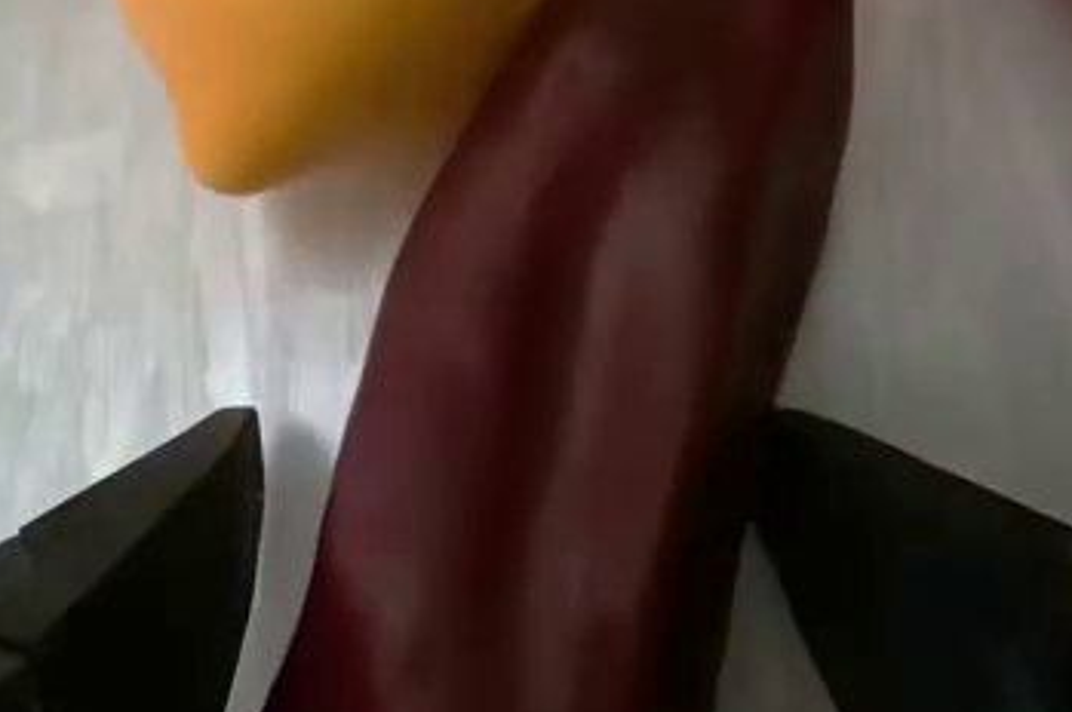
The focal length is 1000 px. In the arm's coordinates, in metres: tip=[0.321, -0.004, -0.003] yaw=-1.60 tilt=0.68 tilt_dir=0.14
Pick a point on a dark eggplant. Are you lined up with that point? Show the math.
Dark eggplant: pixel (612, 308)
Going straight down, the gripper lands at: (513, 458)
Offset right in the picture ~ 0.010 m
Offset up in the picture ~ 0.008 m
Picture right, in the arm's axes = (cos(yaw), sin(yaw)) = (cos(-1.60), sin(-1.60)) = (-0.029, -1.000)
Picture up, in the arm's axes = (-sin(yaw), cos(yaw)) = (1.000, -0.029)
Move = offset right * picture right + offset up * picture up = 0.010 * (-0.029, -1.000) + 0.008 * (1.000, -0.029) = (0.008, -0.010) m
New position = tip + move = (0.321, -0.004) + (0.008, -0.010) = (0.329, -0.014) m
Distance to move = sqrt(0.008**2 + (-0.010)**2) = 0.013 m
Lined up (within 0.02 m)? 0.013 < 0.02, so yes
